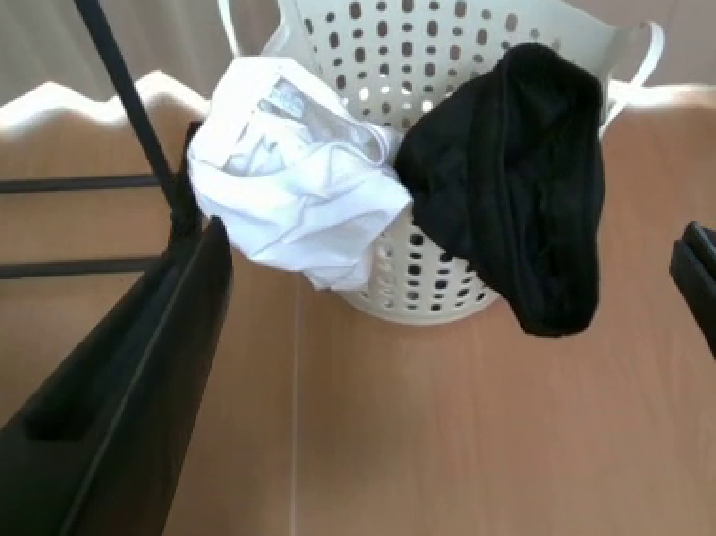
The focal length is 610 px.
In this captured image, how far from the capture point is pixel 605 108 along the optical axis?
0.523 metres

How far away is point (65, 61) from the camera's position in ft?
3.389

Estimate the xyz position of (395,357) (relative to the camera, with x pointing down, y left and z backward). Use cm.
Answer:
(12.4, -5.4, -84.8)

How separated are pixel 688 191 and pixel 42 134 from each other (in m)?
1.114

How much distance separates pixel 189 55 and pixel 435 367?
0.635 metres

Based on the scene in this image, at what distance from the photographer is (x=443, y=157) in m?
0.563

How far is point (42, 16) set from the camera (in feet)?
3.159

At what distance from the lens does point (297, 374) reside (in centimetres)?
84.2

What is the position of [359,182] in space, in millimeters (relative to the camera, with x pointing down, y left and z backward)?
(-79, -3, -572)

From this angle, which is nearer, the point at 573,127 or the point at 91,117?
the point at 573,127

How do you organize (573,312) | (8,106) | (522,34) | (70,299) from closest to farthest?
1. (573,312)
2. (522,34)
3. (70,299)
4. (8,106)

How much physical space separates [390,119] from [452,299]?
345 millimetres

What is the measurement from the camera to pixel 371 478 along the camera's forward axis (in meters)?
0.759

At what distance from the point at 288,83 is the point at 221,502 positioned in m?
0.492

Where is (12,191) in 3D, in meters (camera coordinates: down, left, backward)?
(-0.123, 0.552, -1.039)

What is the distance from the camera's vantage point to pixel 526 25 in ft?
2.588

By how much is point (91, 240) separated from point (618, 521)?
0.843 m

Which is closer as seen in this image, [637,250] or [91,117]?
[637,250]

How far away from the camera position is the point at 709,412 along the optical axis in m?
0.782

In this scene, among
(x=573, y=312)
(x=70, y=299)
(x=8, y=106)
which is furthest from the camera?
(x=8, y=106)

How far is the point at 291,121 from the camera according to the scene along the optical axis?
626 millimetres

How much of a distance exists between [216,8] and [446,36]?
1.226 feet

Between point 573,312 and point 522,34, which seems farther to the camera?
point 522,34
